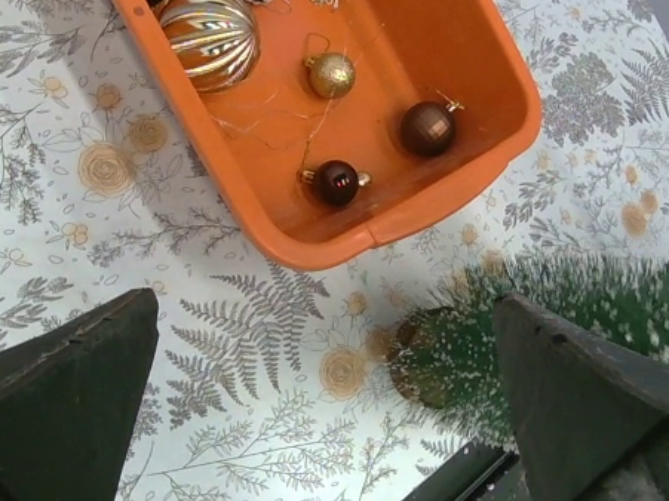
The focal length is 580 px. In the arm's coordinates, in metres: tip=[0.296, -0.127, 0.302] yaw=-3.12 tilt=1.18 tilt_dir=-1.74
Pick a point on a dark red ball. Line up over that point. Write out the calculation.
Dark red ball: pixel (426, 129)
Going straight down, the gripper lands at: (147, 355)
Gap right in the picture ≈ 0.205 m
Gap up in the picture ≈ 0.194 m
Picture right, in the arm's axes = (cos(yaw), sin(yaw)) = (cos(-3.12), sin(-3.12)) = (-1.000, -0.022)
Picture up, in the arm's axes = (-sin(yaw), cos(yaw)) = (0.022, -1.000)
Move = gap right × picture right + gap up × picture up = 0.205 × (-1.000, -0.022) + 0.194 × (0.022, -1.000) = (-0.201, -0.199) m
Goal = tip + move = (0.296, -0.127) + (-0.201, -0.199) = (0.095, -0.326) m
Distance to move = √((-0.201)² + (-0.199)²) = 0.283 m
Lined up already (within 0.02 m)? 0.283 ≥ 0.02, so no
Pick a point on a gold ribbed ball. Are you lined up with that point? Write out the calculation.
Gold ribbed ball: pixel (209, 25)
Going straight down, the gripper lands at: (147, 355)
Gap right in the picture ≈ 0.008 m
Gap up in the picture ≈ 0.214 m
Picture right, in the arm's axes = (cos(yaw), sin(yaw)) = (cos(-3.12), sin(-3.12)) = (-1.000, -0.022)
Picture up, in the arm's axes = (-sin(yaw), cos(yaw)) = (0.022, -1.000)
Move = gap right × picture right + gap up × picture up = 0.008 × (-1.000, -0.022) + 0.214 × (0.022, -1.000) = (-0.003, -0.214) m
Goal = tip + move = (0.296, -0.127) + (-0.003, -0.214) = (0.293, -0.341) m
Distance to move = √((-0.003)² + (-0.214)²) = 0.214 m
Lined up (within 0.02 m)? 0.214 ≥ 0.02, so no
